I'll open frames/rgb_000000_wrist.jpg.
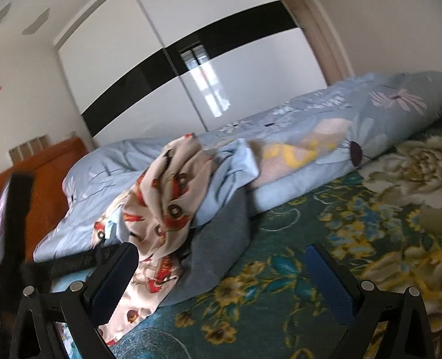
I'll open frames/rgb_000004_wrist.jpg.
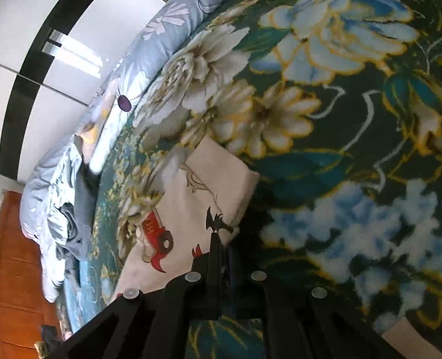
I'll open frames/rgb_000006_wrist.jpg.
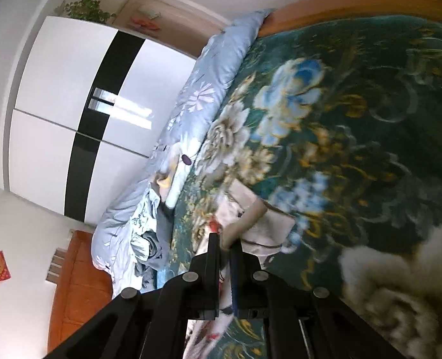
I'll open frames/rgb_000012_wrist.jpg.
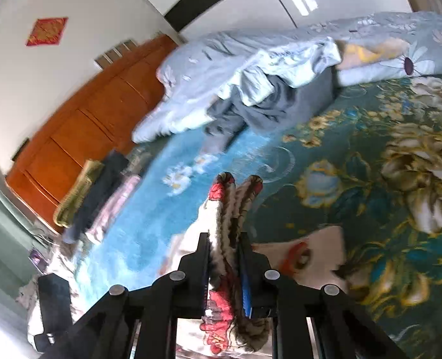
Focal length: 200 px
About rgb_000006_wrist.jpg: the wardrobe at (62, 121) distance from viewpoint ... 1.364 metres
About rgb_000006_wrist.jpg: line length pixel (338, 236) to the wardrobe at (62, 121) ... 2.120 metres
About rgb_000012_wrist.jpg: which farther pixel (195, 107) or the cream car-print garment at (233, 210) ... pixel (195, 107)
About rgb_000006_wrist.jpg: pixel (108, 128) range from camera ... 1.570 metres
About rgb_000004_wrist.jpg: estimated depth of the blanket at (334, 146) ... 0.106 metres
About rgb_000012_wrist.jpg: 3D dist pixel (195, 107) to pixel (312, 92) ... 0.493 metres
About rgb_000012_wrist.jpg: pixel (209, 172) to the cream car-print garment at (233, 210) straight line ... 0.326 metres
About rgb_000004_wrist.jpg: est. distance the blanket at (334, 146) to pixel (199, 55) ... 0.265 metres
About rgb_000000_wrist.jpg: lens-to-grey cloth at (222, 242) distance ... 0.247 metres
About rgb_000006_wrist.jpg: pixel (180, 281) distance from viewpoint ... 0.074 metres
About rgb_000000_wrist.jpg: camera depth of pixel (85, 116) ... 1.534 metres
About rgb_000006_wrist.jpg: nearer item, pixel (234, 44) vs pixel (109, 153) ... pixel (234, 44)
